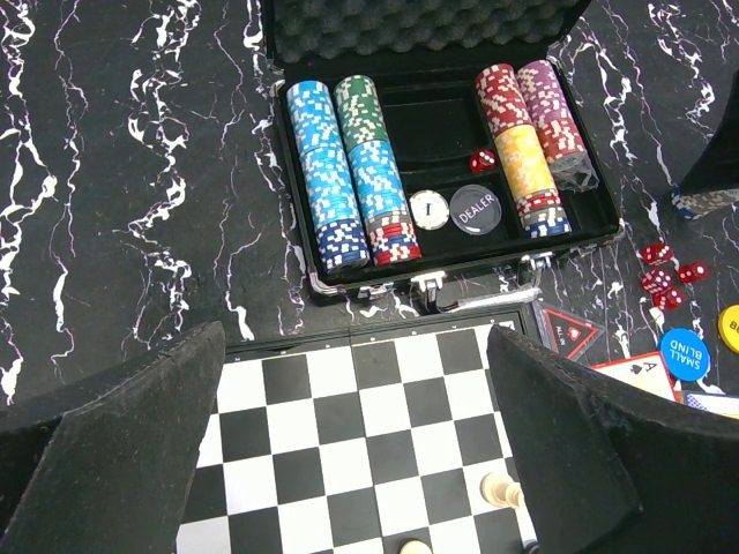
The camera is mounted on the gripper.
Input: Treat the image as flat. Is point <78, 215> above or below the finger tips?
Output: Above
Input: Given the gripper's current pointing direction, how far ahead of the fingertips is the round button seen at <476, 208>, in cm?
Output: 24.5 cm
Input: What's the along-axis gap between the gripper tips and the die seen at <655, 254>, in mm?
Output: 221 mm
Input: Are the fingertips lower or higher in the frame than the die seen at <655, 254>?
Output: Lower
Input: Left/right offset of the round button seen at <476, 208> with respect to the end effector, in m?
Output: Right 0.110 m
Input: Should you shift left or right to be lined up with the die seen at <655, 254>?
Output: Right
